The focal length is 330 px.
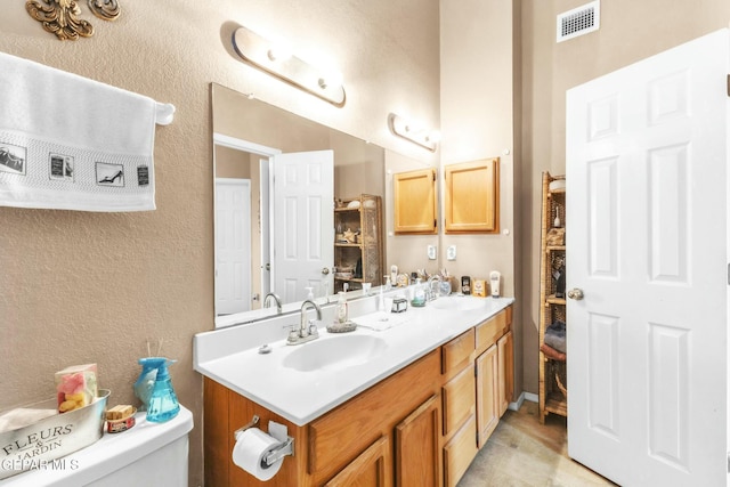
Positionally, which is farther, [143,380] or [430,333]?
[430,333]

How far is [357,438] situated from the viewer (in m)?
1.00

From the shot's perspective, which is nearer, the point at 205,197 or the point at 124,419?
the point at 124,419

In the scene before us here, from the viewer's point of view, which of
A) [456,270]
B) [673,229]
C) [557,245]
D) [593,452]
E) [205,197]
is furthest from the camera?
[456,270]

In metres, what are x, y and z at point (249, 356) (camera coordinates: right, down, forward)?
(-0.43, 0.42, 1.23)

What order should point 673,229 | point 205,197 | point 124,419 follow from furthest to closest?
point 673,229, point 205,197, point 124,419

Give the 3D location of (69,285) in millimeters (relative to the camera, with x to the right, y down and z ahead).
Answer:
(-810, 115, 907)

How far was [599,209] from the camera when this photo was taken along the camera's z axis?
1.69 m

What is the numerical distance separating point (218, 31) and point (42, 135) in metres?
0.70

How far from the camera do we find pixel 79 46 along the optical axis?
922 millimetres

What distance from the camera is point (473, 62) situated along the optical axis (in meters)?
2.50

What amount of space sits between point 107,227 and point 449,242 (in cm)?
218

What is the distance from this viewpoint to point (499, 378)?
80.7 inches

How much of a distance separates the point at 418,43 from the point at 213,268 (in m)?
2.16

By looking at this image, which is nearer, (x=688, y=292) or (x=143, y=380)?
(x=143, y=380)

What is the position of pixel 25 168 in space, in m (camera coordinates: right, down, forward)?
(-0.81, -0.18, 0.79)

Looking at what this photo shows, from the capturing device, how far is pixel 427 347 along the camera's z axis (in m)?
1.31

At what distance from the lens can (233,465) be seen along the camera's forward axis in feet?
3.50

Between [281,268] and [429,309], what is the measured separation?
99cm

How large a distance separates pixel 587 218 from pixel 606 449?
1.19 metres

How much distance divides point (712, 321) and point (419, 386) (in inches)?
48.7

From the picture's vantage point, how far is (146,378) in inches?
39.1

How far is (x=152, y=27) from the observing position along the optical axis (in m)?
1.06
